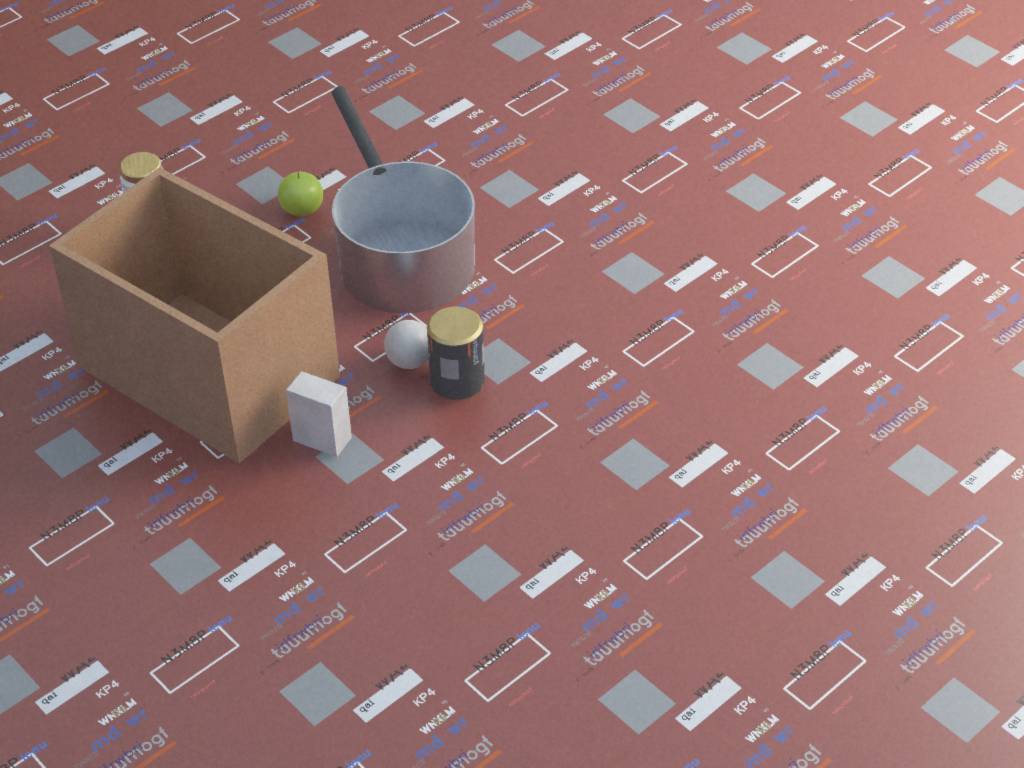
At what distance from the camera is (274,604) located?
89.09 inches

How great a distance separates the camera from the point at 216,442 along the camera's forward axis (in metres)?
2.432

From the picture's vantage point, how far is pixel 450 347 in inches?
95.57

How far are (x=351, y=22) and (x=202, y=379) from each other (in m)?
0.990

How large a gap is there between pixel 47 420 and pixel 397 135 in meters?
0.752

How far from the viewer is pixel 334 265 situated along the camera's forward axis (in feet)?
8.851

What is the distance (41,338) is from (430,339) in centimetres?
57.1

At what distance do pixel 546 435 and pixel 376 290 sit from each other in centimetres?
34.1

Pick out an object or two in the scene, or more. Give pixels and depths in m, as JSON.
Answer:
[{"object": "can", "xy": [456, 353], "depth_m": 2.435}, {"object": "box", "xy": [319, 413], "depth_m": 2.386}]

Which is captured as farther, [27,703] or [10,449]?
[10,449]

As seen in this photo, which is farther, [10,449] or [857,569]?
[10,449]

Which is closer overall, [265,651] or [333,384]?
[265,651]

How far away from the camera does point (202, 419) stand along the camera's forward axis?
2.418m

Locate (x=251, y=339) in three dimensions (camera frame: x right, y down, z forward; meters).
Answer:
(-0.325, -0.056, 2.327)

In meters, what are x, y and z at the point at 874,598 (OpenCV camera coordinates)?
(0.439, 0.260, 2.257)

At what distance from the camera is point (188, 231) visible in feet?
8.334

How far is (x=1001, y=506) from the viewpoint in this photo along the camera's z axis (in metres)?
2.357

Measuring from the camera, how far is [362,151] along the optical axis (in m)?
2.697
